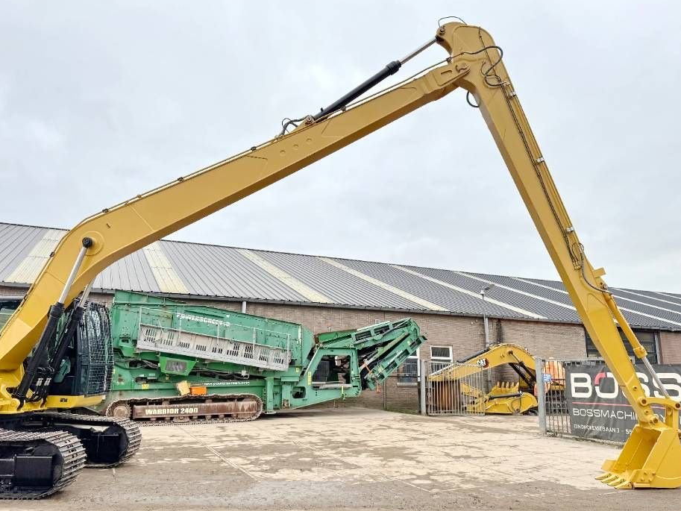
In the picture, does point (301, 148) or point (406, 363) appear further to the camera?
point (406, 363)

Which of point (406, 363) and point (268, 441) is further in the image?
point (406, 363)

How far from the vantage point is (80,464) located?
6.26m

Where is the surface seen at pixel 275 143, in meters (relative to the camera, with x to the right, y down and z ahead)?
(-0.85, -1.47, 7.10)

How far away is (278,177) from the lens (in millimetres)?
7163

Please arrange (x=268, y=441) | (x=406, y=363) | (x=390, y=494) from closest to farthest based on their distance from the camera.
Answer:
(x=390, y=494) < (x=268, y=441) < (x=406, y=363)

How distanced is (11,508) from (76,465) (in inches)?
30.3

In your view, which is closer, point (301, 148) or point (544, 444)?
point (301, 148)

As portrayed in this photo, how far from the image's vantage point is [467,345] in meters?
22.0

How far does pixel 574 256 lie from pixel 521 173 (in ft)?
4.34

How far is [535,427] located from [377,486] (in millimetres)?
8570

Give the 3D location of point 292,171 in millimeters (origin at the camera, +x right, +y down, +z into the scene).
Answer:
(-647, -1113, 7201)

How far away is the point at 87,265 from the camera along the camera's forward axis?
6.69 meters

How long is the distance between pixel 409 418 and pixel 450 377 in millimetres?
2407

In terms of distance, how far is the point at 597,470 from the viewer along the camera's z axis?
803 cm

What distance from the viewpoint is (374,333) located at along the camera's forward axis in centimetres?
1647

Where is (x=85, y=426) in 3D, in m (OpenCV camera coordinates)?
(-4.08, 2.73, 8.62)

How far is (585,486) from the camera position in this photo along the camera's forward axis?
22.9ft

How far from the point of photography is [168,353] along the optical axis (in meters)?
13.7

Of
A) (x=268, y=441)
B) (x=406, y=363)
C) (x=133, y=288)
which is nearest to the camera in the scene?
(x=268, y=441)

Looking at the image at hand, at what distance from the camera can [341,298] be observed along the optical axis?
20.5 m

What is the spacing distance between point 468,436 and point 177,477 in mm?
6955

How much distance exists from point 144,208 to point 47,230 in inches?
742
